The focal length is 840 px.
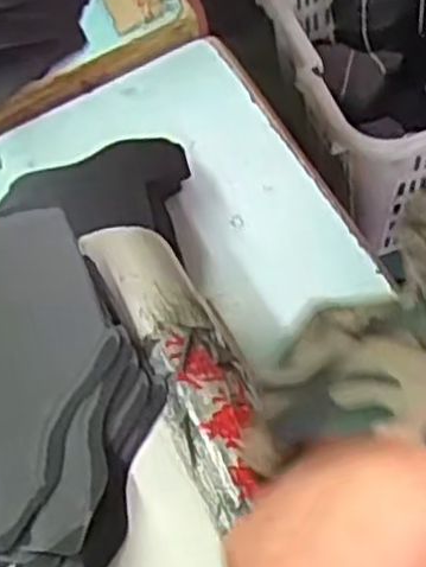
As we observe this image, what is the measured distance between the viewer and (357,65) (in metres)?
1.430

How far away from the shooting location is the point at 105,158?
58.0 centimetres

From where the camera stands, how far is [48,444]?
0.359 m

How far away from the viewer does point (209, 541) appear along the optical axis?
13.91 inches

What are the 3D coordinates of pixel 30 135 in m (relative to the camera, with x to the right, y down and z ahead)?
(-0.138, -0.109, 0.660)

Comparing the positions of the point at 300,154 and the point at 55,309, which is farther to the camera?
the point at 300,154

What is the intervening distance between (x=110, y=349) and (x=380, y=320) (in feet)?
0.485

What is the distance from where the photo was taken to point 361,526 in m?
0.257

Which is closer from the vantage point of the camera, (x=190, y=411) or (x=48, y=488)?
(x=48, y=488)

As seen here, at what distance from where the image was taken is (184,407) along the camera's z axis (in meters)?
0.385

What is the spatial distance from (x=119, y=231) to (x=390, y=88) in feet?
3.618

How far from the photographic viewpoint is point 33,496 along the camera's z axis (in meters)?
0.347

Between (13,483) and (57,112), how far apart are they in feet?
1.281

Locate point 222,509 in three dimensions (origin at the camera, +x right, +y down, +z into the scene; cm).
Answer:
(0.4, 9.9, 35.8)

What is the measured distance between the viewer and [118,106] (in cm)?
67.2

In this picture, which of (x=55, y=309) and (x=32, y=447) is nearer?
(x=32, y=447)

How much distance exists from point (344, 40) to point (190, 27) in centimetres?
85.9

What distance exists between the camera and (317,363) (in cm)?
32.5

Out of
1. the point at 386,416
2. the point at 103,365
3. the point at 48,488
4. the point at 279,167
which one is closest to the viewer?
the point at 386,416

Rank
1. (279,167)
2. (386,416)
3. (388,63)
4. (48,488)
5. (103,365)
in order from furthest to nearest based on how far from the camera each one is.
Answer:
(388,63) > (279,167) > (103,365) > (48,488) > (386,416)

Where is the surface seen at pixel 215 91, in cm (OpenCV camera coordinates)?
(0.2, -14.3, 66.4)

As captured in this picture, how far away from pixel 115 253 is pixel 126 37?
0.308 meters

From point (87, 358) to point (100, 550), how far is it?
0.087m
